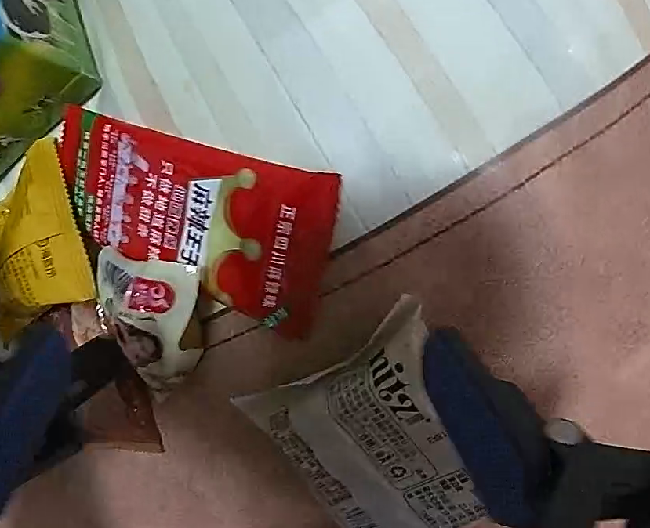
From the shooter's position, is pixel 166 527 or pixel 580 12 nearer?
pixel 580 12

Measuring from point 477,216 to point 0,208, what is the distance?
221mm

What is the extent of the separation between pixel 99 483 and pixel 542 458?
223 mm

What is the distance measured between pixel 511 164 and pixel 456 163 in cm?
1.9

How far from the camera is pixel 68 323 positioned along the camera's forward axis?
0.669ft

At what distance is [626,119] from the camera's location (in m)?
0.139

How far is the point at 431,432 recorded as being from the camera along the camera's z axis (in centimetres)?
15.3

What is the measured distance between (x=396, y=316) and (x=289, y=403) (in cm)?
5.1

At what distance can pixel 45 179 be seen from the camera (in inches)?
7.45

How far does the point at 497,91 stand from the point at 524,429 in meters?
0.110

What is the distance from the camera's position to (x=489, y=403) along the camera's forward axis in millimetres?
90

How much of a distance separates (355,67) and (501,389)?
0.117 meters

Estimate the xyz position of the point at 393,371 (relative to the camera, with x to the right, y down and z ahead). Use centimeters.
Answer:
(2.3, 3.6, 15.6)

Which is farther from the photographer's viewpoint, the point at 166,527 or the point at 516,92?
the point at 166,527

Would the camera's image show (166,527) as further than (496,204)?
Yes

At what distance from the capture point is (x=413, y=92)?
0.502ft

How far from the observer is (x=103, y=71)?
18.6cm

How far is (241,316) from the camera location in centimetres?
18.8

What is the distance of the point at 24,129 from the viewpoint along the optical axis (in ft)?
0.635

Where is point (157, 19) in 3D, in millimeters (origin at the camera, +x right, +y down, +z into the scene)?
(-70, -103, 177)

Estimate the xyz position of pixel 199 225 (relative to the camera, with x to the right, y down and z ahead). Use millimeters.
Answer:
(-47, -14, 177)
